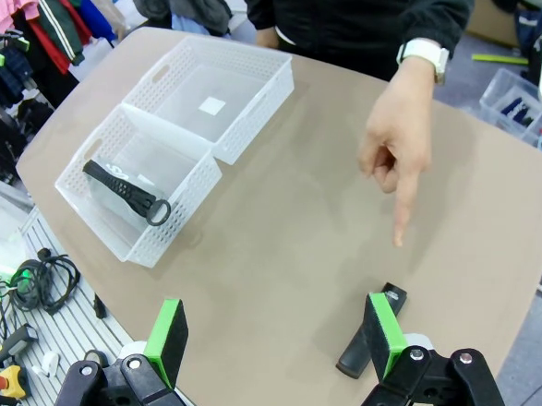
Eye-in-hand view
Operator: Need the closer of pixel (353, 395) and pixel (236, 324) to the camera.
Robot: Pretty sure it's pixel (353, 395).
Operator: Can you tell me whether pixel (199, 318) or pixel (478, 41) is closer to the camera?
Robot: Should be pixel (199, 318).
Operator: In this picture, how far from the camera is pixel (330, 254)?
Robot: About 44.3 cm.
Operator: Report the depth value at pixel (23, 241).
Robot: Somewhere near 83.8 cm.
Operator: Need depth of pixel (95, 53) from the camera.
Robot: I'd say 258.5 cm.
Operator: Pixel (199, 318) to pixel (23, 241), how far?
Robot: Just about 77.3 cm.
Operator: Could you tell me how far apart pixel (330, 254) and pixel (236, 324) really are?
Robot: Estimated: 15.8 cm.
